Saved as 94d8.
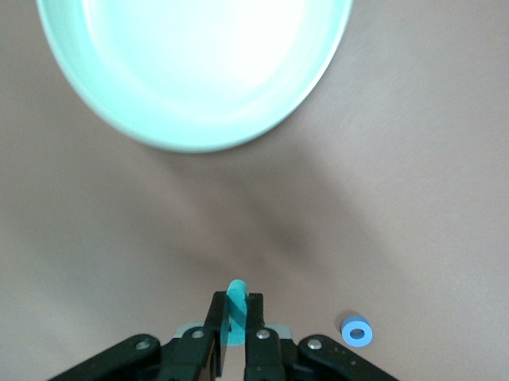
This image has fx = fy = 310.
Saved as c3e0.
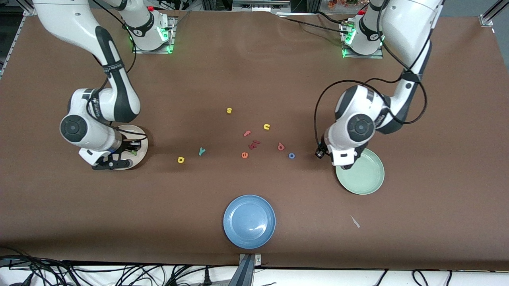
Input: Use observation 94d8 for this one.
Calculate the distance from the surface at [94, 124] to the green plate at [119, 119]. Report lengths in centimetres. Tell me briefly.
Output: Somewhere around 4.1 cm.
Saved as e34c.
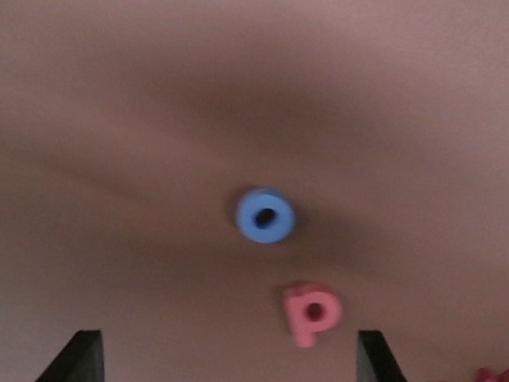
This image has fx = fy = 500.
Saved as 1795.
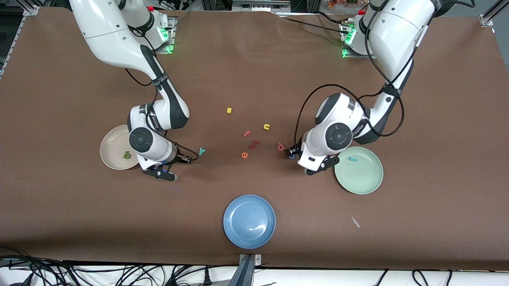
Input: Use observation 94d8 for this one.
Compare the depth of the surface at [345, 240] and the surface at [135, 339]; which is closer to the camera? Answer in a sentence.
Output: It looks like the surface at [135, 339] is nearer.
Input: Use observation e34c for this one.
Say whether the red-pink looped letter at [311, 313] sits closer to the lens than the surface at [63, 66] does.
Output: No
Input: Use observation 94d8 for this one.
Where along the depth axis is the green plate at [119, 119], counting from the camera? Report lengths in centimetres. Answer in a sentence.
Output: The depth is 21.1 cm.
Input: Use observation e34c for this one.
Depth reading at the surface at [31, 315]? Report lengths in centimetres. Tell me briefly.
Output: Maybe 25.5 cm.
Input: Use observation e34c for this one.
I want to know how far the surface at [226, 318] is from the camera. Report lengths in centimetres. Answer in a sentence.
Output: It's 25.9 cm away.
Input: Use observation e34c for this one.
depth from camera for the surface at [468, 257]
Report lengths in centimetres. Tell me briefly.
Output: Depth: 24.6 cm.
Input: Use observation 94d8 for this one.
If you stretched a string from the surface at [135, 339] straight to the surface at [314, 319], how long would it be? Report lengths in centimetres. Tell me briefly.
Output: Around 18.1 cm, point to point.
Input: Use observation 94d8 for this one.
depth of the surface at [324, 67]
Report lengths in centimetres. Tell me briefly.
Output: Roughly 18.5 cm.
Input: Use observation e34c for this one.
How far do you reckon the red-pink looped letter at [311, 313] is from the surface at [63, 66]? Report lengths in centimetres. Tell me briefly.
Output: Somewhere around 16.6 cm.
